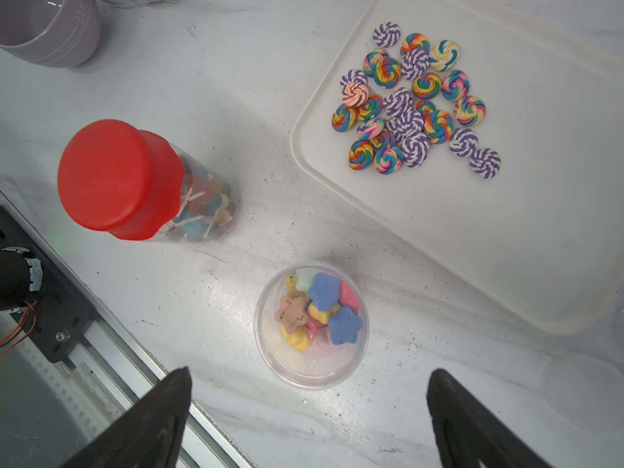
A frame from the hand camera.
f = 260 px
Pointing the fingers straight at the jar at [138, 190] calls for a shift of one hundred three millimetres to the left and forty millimetres up.
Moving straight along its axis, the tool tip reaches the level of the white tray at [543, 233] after one hundred forty-nine millimetres.
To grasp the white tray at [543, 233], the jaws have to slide right.
